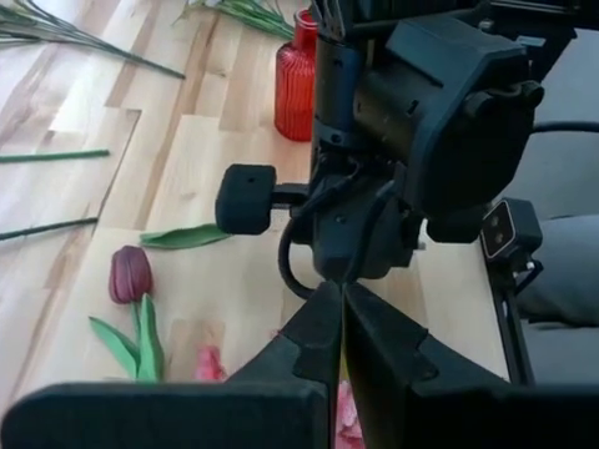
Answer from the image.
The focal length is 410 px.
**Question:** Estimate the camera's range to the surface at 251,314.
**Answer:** about 333 mm

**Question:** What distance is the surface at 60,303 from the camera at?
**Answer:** about 325 mm

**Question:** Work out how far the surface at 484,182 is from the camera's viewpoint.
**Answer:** about 181 mm

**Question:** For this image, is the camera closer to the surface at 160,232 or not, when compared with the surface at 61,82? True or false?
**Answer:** true

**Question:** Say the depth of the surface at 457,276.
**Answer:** about 367 mm

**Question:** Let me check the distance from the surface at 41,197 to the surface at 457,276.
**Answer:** about 392 mm

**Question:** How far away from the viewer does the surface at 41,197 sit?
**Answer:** about 379 mm

